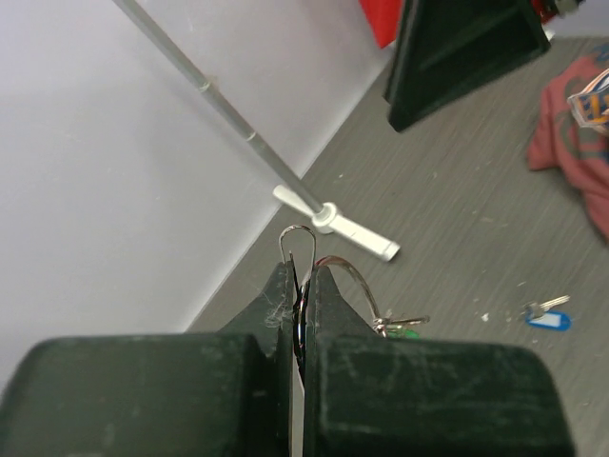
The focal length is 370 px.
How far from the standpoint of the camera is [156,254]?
2.520 feet

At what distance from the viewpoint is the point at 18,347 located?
0.67 meters

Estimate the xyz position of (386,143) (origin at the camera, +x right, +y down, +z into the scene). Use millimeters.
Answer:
(172, -182, 780)

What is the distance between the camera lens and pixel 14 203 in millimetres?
599

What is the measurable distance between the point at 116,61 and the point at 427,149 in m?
0.57

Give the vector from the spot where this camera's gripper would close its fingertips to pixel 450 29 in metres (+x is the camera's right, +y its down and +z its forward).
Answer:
(0.071, -0.112, 0.024)

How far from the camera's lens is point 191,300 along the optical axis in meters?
0.85

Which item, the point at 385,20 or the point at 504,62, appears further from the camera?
the point at 385,20

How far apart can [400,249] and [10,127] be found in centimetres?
64.5

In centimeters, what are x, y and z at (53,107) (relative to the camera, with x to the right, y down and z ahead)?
(-40.1, -19.7, 58.8)

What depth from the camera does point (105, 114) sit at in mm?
633

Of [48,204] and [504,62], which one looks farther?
[48,204]

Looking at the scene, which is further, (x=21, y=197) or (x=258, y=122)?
(x=258, y=122)

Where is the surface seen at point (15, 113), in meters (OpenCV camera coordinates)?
(-0.443, -0.178, 0.564)

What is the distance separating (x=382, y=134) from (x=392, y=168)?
0.345 feet

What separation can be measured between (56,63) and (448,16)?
24.62 inches

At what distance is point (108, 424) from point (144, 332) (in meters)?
0.87

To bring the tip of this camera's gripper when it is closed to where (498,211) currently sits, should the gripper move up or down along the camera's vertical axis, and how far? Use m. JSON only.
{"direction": "up", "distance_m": 0.045}

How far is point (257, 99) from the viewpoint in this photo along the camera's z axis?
0.78 m

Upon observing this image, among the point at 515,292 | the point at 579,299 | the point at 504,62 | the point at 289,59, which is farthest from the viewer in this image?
the point at 289,59

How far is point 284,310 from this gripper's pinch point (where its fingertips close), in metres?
0.06

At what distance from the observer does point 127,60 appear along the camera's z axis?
0.62 m

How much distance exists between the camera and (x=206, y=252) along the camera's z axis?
2.737ft

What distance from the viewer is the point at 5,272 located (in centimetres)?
62.2

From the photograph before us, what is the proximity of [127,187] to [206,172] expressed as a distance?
0.511 ft

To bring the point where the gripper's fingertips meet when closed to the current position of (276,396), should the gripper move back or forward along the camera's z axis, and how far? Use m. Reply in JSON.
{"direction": "back", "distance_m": 0.094}

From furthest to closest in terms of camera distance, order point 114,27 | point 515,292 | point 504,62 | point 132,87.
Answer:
1. point 132,87
2. point 114,27
3. point 515,292
4. point 504,62
